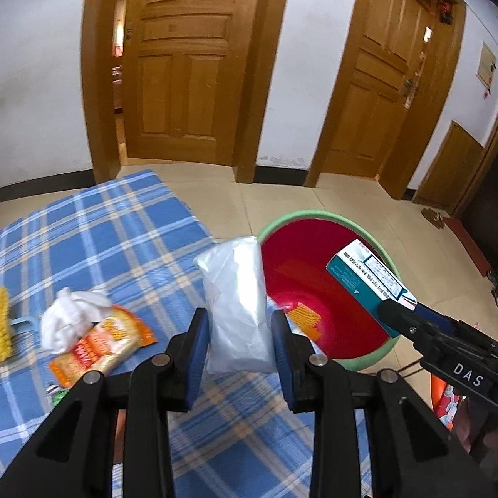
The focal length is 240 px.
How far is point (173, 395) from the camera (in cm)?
6.2
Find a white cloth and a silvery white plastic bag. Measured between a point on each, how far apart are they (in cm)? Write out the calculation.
White cloth: at (73, 313), depth ≈ 15.6 cm
Silvery white plastic bag: at (231, 266), depth ≈ 11.6 cm
Gap in the image plane ≈ 14.2 cm
Depth gap = 15.6 − 11.6 = 4.0 cm
Distance = √(gap in the image plane² + depth gap²) = √(14.2² + 4.0²) = 14.8 cm
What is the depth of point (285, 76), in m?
0.94
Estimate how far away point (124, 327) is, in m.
0.18
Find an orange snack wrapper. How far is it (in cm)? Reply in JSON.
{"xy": [120, 334], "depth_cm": 17.2}
